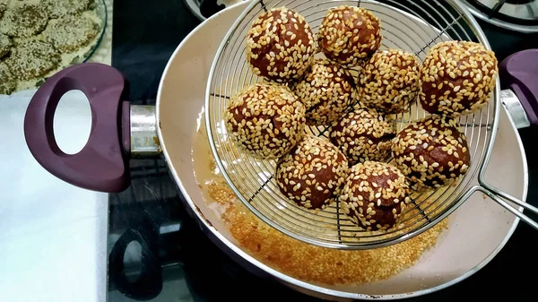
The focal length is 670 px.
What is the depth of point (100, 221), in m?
0.503
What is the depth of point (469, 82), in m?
0.402
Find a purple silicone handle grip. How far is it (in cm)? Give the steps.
Position in the image: (102, 133)
Edges: (72, 66), (95, 190)
Span in pixels = sqrt((95 - 72)^2 + (190 - 66)^2) = 126 px
Physical span: about 8.2 cm
Distance = focal length * physical span / span in pixels = 670 * 8.2 / 126 = 43.6 cm
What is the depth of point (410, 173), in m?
0.426
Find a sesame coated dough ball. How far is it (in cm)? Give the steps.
Position in the image: (265, 120)
Edges: (226, 109), (303, 130)
Span in pixels = sqrt((303 - 226)^2 + (130 - 109)^2) = 80 px
Physical span: about 5.0 cm
Distance = focal length * physical span / span in pixels = 670 * 5.0 / 80 = 41.9 cm
